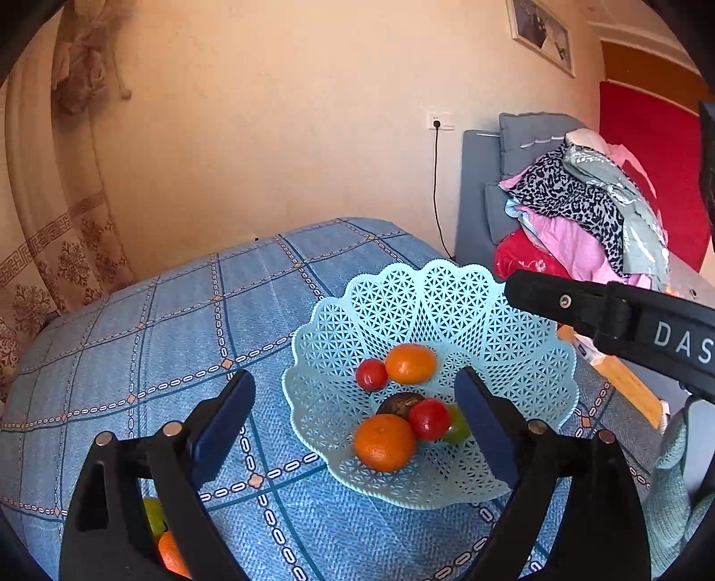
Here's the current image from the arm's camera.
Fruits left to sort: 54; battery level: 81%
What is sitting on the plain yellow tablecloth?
The cloth is blue and patterned, not plain yellow; a basket of produce sits on it.
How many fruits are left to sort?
54 fruits
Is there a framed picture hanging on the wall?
Yes, a framed picture hangs on the wall.
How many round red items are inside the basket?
There are two round red items in the basket.
Are the camera and the green fruit at (x=458, y=429) less than 40 centimetres apart?
yes
